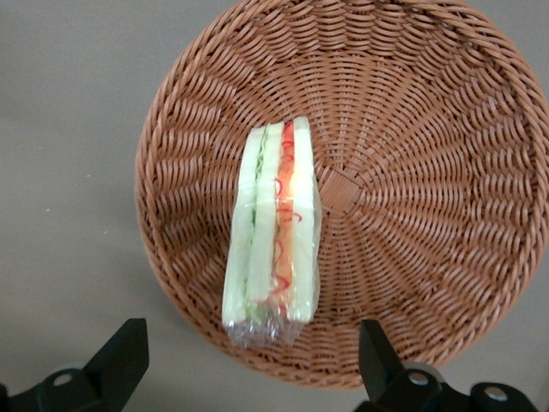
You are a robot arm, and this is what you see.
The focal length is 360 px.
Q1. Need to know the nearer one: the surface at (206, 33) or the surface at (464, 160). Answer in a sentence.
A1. Comparing the surface at (206, 33) and the surface at (464, 160), the smaller distance from the camera belongs to the surface at (206, 33).

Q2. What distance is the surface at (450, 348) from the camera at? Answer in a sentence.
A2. The depth at the surface at (450, 348) is 26.3 centimetres.

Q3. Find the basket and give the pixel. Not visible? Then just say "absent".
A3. (430, 166)

